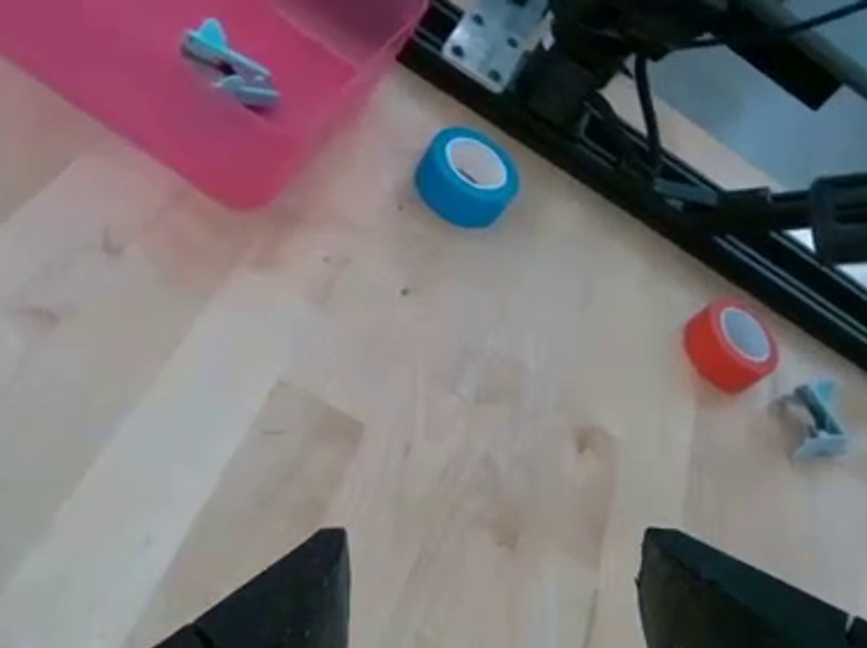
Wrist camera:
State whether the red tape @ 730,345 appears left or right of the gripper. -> right
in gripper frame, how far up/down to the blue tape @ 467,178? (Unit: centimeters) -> up: 4.0 centimeters
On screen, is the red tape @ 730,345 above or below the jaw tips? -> above
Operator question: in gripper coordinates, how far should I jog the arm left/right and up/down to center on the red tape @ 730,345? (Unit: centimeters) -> right: 19.0 centimeters / down: 6.3 centimeters
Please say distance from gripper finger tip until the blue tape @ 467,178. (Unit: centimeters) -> 37.7 centimeters
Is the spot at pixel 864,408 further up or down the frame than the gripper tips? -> up
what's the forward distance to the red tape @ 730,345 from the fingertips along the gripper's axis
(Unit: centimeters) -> 37.5 centimeters
